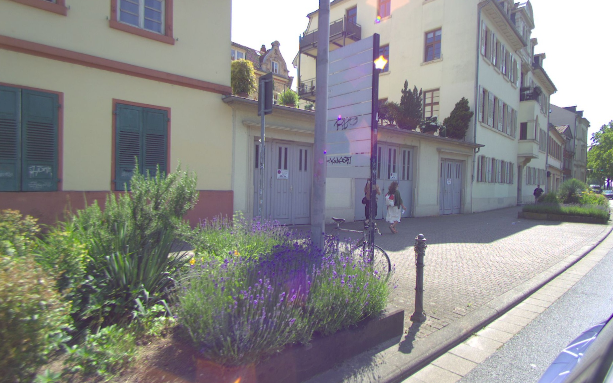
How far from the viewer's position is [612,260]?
708 centimetres

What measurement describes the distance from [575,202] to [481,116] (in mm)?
6243

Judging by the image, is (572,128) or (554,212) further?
(572,128)

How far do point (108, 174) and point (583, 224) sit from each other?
56.3 feet

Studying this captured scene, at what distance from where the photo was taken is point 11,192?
6.52 m

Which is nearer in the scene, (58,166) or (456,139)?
(58,166)

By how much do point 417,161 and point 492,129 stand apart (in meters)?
8.51

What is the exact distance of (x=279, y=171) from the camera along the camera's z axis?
10933 mm

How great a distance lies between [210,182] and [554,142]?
1649 inches

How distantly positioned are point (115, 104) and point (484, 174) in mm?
19411

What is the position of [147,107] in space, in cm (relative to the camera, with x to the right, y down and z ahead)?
(-392, -199, 818)

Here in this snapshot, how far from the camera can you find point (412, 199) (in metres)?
15.2

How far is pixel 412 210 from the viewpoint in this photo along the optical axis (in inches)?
597

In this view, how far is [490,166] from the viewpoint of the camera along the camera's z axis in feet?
65.7

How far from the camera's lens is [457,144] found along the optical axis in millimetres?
16952

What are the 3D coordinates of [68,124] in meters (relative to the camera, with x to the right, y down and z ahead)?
(-5.13, -1.39, 7.16)

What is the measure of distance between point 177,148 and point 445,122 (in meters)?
14.7

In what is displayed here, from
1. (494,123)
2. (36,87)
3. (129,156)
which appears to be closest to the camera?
(36,87)

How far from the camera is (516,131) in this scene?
24455 millimetres

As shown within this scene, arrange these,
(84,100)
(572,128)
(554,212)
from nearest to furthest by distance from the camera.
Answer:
(84,100)
(554,212)
(572,128)

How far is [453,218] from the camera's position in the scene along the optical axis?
15175mm

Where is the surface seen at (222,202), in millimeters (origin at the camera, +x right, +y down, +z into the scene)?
(-2398, 285, 9495)
